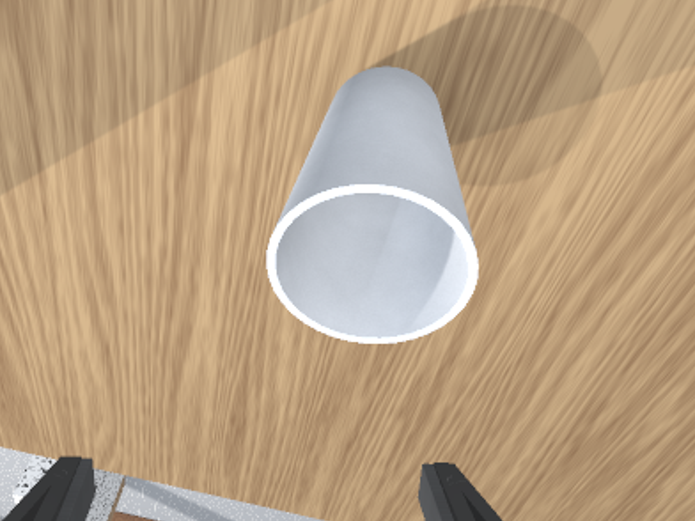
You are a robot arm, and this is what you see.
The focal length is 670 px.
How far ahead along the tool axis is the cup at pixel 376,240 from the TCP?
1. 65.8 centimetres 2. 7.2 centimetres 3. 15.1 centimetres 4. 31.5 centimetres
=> 3
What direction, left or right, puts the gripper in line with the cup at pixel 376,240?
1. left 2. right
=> 2
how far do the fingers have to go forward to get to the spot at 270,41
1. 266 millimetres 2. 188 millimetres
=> 2
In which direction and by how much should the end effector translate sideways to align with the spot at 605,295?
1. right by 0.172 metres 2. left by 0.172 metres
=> 1
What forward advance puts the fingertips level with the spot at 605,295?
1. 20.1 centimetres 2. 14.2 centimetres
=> 1
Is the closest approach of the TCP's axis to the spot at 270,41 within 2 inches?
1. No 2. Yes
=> 1
